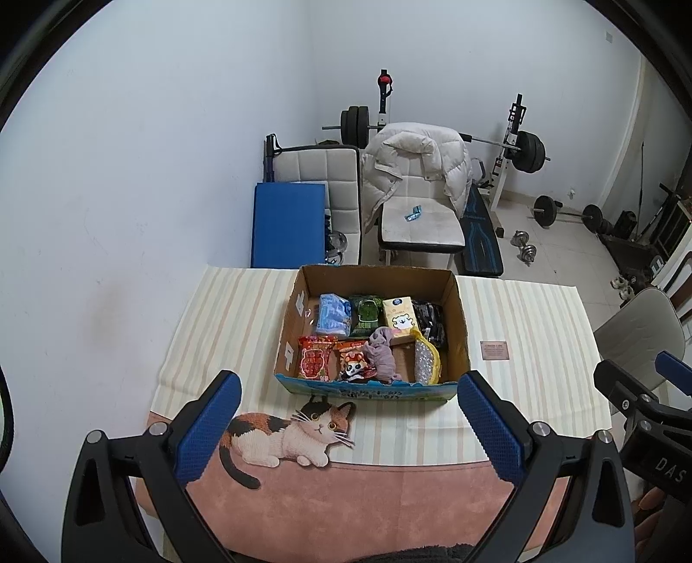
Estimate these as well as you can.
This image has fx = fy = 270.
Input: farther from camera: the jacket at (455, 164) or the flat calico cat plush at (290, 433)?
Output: The jacket lies farther out.
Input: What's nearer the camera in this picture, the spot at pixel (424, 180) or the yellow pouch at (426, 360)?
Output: That would be the yellow pouch at (426, 360).
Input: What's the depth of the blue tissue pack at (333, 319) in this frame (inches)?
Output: 22 in.
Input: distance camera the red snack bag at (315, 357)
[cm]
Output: 51 cm.
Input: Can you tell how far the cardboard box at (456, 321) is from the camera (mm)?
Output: I'd estimate 496 mm.
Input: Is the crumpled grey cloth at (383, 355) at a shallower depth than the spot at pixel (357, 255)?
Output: Yes
